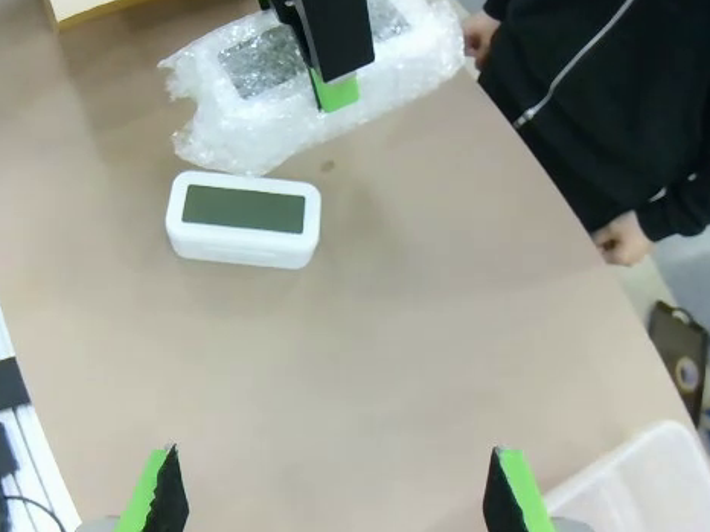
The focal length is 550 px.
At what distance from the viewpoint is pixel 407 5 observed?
0.308 m

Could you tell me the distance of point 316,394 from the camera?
1.556ft

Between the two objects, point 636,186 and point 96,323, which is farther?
point 636,186

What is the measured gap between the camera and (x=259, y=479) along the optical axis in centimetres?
43.4

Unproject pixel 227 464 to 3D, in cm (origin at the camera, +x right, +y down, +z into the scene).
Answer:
(-10.5, 16.6, 43.4)

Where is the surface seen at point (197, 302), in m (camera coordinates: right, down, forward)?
(-0.143, 0.032, 0.486)

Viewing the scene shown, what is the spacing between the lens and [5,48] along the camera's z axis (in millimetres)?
564

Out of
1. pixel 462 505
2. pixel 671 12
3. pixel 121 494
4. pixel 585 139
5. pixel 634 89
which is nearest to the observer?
pixel 121 494

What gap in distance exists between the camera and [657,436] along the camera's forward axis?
1.384 ft

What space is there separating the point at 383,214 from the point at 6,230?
1.260 ft

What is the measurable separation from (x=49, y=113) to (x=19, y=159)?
0.066 metres

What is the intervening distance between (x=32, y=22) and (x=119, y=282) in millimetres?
409

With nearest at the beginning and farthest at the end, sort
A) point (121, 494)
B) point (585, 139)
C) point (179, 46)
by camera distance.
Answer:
point (121, 494)
point (179, 46)
point (585, 139)

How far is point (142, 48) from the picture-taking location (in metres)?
0.596

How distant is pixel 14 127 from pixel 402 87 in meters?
0.458

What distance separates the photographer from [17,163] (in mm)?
505

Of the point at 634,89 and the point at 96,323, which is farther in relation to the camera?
the point at 634,89

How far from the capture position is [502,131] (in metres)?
0.643

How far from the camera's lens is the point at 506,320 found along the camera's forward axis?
0.541 meters

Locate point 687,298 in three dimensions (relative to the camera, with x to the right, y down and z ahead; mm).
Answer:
(1219, 96, 1766)

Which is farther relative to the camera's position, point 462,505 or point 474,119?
point 474,119

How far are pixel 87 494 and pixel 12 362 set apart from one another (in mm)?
243

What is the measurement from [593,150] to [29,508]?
80.0cm
